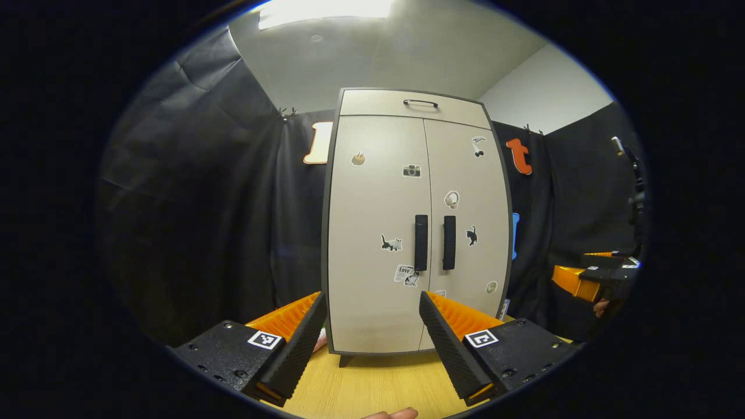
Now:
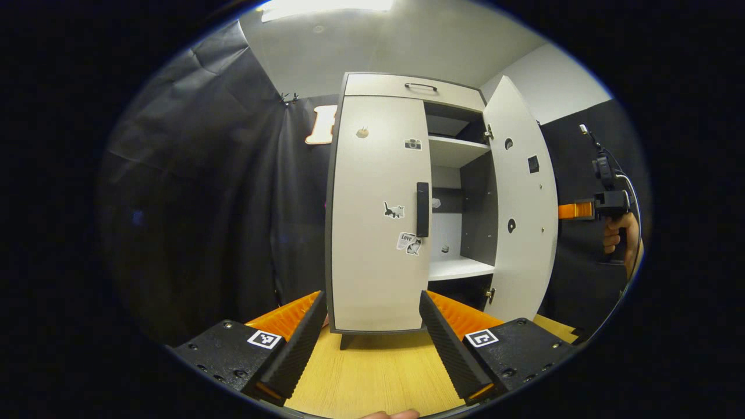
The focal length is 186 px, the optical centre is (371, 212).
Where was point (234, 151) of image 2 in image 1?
[230, 172]
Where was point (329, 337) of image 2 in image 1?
[327, 356]
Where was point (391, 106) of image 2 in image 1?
[389, 127]
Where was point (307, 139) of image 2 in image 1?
[305, 159]
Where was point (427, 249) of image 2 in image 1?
[425, 279]
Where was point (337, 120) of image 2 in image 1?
[333, 142]
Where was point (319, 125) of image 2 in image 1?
[318, 144]
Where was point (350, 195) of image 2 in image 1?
[346, 227]
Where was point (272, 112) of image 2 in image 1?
[269, 129]
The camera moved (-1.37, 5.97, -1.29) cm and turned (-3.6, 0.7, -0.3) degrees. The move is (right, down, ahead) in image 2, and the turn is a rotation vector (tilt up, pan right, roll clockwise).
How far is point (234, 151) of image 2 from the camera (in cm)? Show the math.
Same point in image 1: (230, 172)
Lens distortion: too large to triangulate
Estimated depth ≈ 54.6 cm
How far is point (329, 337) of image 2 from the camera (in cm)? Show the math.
Same point in image 1: (327, 356)
Lens distortion: too large to triangulate
Estimated depth ≈ 48.6 cm
